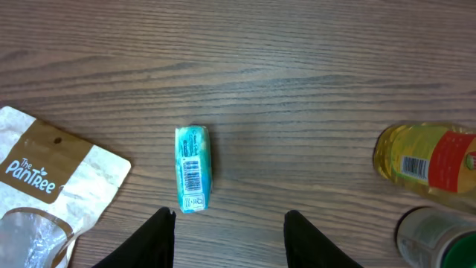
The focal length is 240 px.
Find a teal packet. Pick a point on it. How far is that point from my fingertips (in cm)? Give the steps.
Where the fingertips would meet: pixel (235, 221), depth: about 9.5 cm
Teal packet: pixel (192, 138), depth: about 21.0 cm
Forward = object depth - fingertip depth = 21.0 - 9.5 = 11.5 cm
Right of the fingertips: about -3.8 cm
Down from the fingertips: about -2.9 cm
Total distance = sqrt(forward^2 + right^2 + down^2) = sqrt(11.5^2 + (-3.8)^2 + (-2.9)^2) = 12.5 cm
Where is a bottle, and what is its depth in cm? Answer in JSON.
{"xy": [425, 151], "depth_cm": 18.8}
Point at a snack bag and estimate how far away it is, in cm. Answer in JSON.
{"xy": [63, 175], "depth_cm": 23.5}
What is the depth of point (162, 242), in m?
0.080
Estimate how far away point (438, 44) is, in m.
0.249
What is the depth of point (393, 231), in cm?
25.7
